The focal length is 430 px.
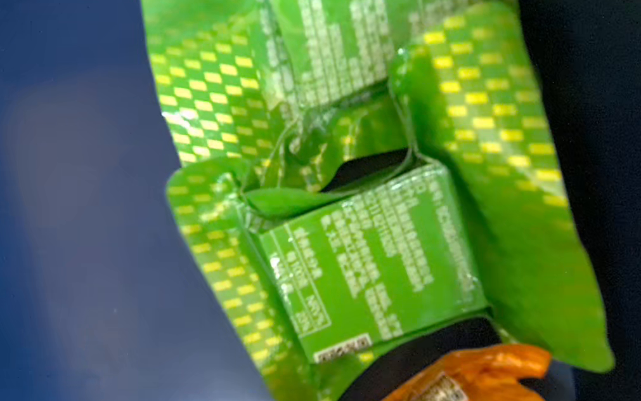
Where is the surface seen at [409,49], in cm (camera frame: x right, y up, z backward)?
(1.8, 2.8, -9.0)

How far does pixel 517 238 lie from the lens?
0.089m

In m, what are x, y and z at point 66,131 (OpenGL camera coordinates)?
(-0.070, 0.018, -0.119)

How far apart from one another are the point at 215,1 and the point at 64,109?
5.2 centimetres

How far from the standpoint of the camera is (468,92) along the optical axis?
87mm

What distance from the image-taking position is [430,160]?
0.305ft

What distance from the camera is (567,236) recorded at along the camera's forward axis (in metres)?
0.083

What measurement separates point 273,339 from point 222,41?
6.6 cm

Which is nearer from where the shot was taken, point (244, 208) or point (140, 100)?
point (244, 208)

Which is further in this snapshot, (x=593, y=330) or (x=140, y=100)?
(x=140, y=100)

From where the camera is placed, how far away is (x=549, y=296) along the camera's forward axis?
8.8cm

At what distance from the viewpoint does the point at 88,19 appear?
11.7cm

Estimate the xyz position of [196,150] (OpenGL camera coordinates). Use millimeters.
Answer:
(-30, 11, -104)

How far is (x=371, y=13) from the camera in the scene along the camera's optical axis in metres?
0.096

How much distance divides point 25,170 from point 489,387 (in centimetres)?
13.4

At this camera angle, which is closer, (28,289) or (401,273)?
(401,273)

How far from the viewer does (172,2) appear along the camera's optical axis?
0.104 m

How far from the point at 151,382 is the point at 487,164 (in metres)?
0.103

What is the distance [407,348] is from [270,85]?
0.234 feet

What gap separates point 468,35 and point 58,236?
0.378 feet

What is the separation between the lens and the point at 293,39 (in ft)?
0.322
